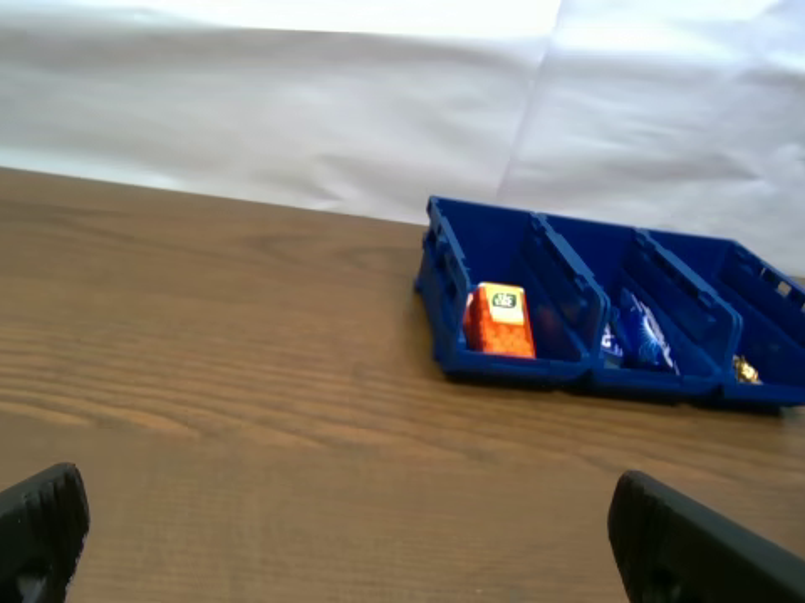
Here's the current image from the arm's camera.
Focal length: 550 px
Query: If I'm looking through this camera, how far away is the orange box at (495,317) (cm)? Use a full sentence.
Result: In this image, the depth of the orange box is roughly 39.0 centimetres.
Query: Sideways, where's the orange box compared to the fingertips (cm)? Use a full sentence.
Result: The side offset from the fingertips to the orange box works out to 9.6 centimetres to the right.
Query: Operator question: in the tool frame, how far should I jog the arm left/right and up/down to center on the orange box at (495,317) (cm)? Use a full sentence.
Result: To line the gripper up with the orange box at (495,317) in its own frame, it should move 9.6 centimetres to the right and 11.0 centimetres down.
